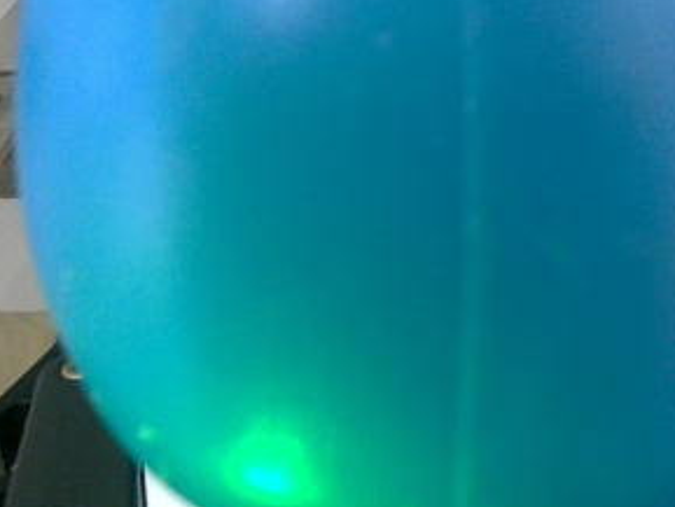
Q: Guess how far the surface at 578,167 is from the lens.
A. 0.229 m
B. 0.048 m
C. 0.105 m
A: B.
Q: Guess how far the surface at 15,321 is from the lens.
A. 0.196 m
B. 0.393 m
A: B.
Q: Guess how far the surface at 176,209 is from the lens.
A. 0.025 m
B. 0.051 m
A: B.
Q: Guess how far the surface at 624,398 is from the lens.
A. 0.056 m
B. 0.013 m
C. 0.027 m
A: A.
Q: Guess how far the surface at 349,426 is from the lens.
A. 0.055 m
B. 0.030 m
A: A.
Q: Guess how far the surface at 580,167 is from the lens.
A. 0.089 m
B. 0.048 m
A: B.
